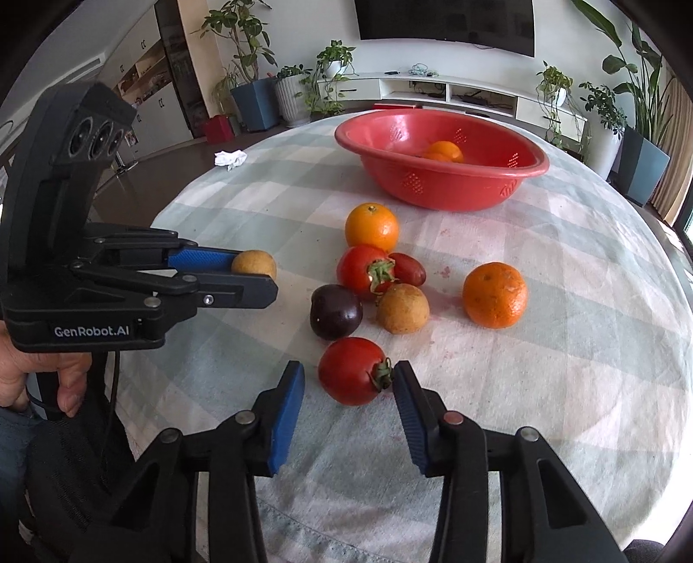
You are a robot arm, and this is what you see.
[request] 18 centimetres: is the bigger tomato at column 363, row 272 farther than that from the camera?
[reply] No.
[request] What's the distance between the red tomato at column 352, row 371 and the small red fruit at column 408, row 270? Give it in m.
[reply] Approximately 0.074 metres.
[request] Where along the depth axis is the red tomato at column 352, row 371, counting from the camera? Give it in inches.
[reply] Approximately 4.3 inches.
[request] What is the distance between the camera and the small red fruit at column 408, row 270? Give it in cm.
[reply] Approximately 15.4 centimetres.
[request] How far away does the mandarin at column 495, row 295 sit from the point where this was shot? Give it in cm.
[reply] Approximately 12.0 centimetres.
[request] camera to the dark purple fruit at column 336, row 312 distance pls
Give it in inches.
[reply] Approximately 5.2 inches.
